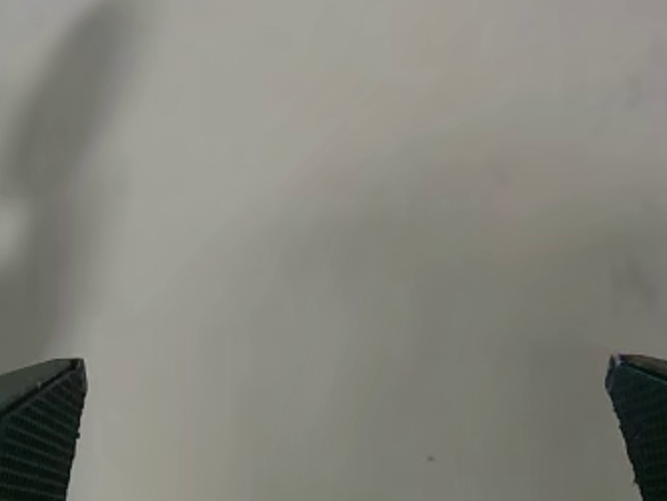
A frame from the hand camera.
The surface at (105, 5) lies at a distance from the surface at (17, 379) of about 295 millimeters.
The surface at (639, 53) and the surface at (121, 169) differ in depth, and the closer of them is the surface at (639, 53).
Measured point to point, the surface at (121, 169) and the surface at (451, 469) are 186 millimeters apart.
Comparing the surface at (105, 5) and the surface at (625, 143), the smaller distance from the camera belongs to the surface at (625, 143).
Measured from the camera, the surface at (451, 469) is 152 millimeters away.
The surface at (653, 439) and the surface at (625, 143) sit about 79 millimeters from each other.
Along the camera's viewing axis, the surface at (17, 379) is 85 millimeters out.
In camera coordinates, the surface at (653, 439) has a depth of 94 millimeters.
